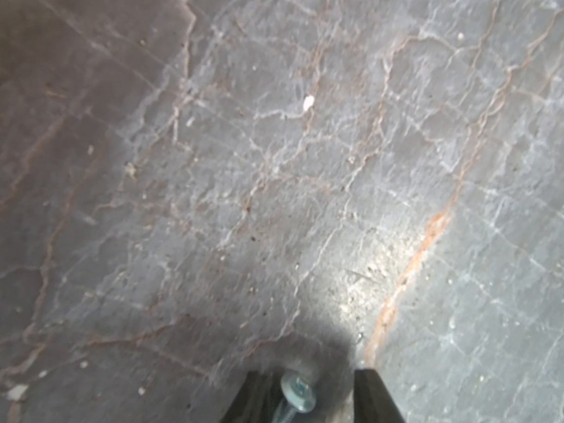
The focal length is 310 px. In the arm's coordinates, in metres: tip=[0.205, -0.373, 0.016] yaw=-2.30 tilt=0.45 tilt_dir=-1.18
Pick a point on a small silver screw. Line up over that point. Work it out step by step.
Small silver screw: pixel (294, 395)
Spot straight below the gripper: (307, 390)
Offset right in the picture ~ -0.004 m
Offset up in the picture ~ -0.001 m
Picture right, in the arm's axes = (cos(yaw), sin(yaw)) = (cos(-2.30), sin(-2.30)) = (-0.666, -0.746)
Picture up, in the arm's axes = (-sin(yaw), cos(yaw)) = (0.746, -0.666)
Move = offset right * picture right + offset up * picture up = -0.004 * (-0.666, -0.746) + (-0.001) * (0.746, -0.666) = (0.002, 0.004) m
New position = tip + move = (0.205, -0.373) + (0.002, 0.004) = (0.207, -0.369) m
Length of the move = sqrt(0.002**2 + 0.004**2) = 0.004 m
Lined up to begin with (within 0.02 m)? 0.004 < 0.02, so yes
